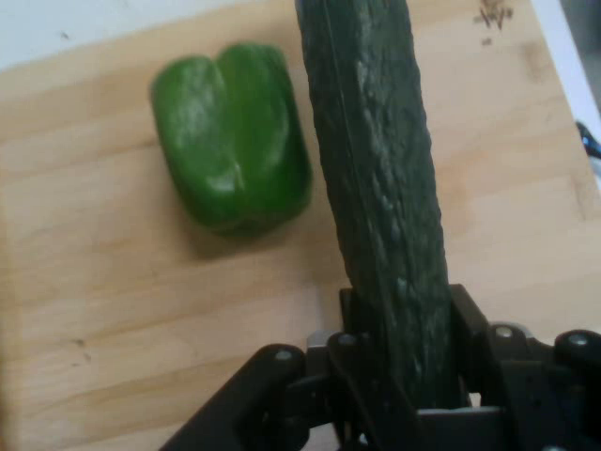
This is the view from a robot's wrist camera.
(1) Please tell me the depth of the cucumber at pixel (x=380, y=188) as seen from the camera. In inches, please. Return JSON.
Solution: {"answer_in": 6.0}
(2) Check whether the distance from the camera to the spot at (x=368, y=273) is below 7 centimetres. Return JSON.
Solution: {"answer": false}
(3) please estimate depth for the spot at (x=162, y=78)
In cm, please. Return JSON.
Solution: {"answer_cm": 25.2}
